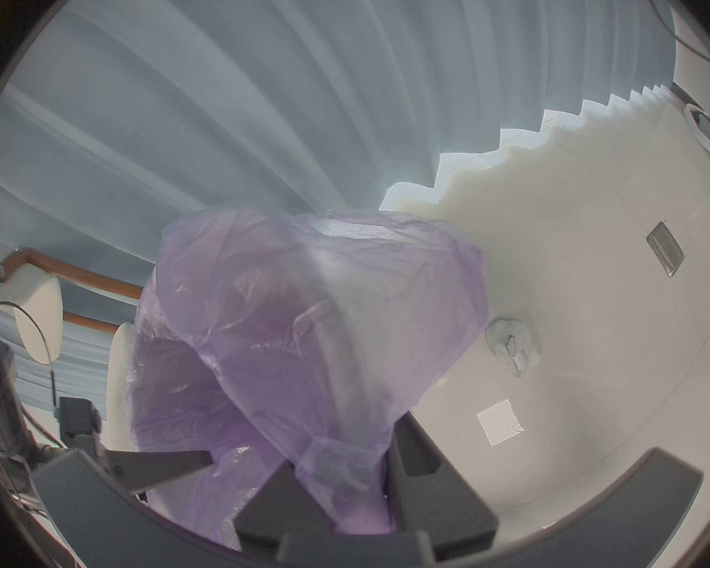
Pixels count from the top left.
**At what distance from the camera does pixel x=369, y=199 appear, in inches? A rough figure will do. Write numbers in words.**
Nineteen inches.

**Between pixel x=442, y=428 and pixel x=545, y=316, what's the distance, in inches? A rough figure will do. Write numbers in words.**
Twelve inches.

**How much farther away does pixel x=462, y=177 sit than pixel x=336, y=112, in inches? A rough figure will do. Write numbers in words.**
Five inches.

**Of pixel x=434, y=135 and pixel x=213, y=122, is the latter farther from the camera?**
No.

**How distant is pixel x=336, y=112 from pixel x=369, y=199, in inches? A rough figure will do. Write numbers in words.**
Eight inches.

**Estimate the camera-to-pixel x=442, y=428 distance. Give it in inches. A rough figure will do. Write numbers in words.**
Thirteen inches.

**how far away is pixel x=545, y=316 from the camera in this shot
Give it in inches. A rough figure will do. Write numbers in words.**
Twelve inches.

